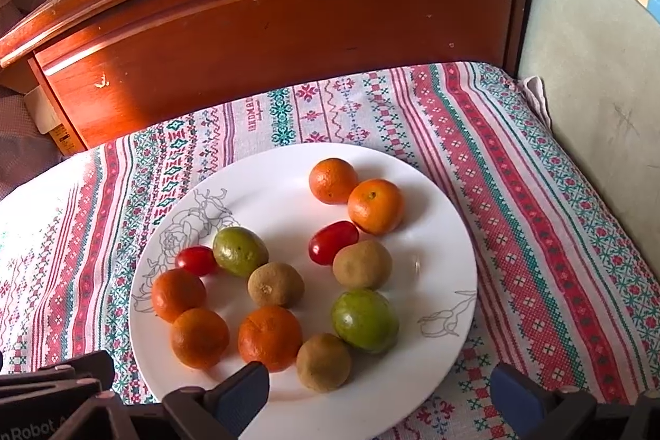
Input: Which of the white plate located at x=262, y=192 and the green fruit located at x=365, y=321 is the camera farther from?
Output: white plate
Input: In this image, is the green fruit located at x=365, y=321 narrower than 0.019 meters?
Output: nope
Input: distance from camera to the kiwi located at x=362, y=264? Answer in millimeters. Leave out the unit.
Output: 195
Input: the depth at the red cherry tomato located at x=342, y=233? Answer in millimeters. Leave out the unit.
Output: 215
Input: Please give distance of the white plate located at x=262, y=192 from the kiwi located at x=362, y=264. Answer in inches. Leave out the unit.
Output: 4.1
